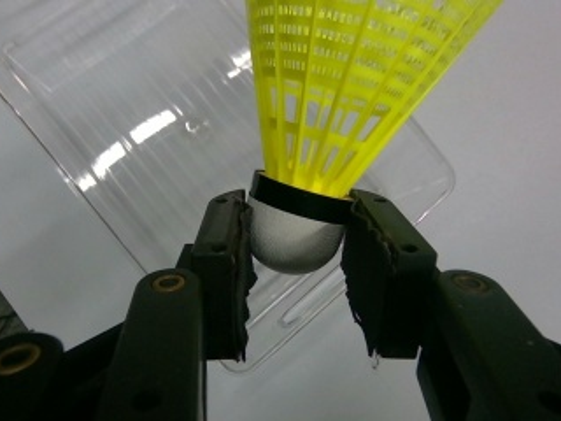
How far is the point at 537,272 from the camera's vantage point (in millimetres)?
292

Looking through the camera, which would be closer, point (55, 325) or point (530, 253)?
point (55, 325)

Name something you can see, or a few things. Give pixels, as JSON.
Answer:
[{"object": "clear tray", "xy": [153, 132]}]

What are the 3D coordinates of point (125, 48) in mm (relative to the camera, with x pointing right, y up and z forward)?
(-105, 109, 249)

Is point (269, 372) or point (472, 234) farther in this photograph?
point (472, 234)

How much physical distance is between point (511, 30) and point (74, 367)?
1.202ft

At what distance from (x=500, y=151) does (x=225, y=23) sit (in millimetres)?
225

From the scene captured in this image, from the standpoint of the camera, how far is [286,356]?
9.97 inches

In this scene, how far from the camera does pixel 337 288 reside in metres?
0.263

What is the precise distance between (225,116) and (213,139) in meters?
0.018

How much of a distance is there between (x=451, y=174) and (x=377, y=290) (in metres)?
0.236

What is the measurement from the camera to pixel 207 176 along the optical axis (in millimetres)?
252

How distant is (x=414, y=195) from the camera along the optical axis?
27.9cm

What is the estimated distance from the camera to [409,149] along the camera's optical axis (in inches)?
11.06

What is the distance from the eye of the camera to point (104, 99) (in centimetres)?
24.3

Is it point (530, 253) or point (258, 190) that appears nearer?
point (258, 190)

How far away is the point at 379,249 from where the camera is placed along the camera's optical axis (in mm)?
80

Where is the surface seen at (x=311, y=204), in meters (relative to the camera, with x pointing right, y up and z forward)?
(0.007, 0.001, 0.092)
